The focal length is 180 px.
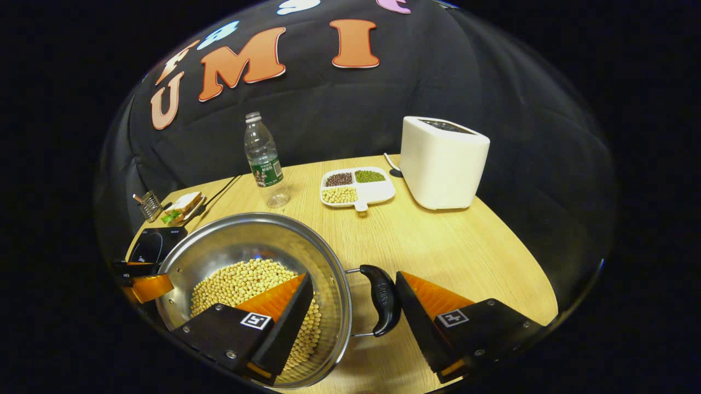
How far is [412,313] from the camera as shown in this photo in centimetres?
9.0

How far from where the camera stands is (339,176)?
16.34 inches

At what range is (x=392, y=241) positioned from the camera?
0.25 meters

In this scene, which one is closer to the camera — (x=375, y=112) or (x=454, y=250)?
(x=454, y=250)

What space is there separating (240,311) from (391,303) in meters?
0.10

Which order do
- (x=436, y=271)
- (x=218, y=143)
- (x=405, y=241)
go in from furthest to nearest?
(x=218, y=143) > (x=405, y=241) > (x=436, y=271)

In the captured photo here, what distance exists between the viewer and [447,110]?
537 millimetres

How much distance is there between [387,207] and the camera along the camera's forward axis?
0.32m

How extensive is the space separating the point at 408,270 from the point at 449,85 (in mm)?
761

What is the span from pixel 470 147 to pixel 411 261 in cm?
20.6

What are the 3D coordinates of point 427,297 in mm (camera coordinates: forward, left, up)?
(91, -50, -73)

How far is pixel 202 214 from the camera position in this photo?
34.6 cm

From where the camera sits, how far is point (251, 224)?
211mm

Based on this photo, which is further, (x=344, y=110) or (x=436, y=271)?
(x=344, y=110)

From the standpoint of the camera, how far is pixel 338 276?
0.434 feet

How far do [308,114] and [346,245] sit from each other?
49.9cm

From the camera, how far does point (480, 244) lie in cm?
21.4

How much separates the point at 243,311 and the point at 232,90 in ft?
2.33

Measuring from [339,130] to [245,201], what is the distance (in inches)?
15.67

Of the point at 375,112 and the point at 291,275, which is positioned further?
the point at 375,112

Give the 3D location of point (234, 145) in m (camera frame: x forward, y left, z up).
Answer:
(0.523, 0.445, 0.240)

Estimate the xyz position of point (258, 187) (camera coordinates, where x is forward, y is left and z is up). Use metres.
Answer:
(0.322, 0.189, 0.030)

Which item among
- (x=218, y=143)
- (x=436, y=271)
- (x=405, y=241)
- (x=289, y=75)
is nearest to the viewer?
(x=436, y=271)
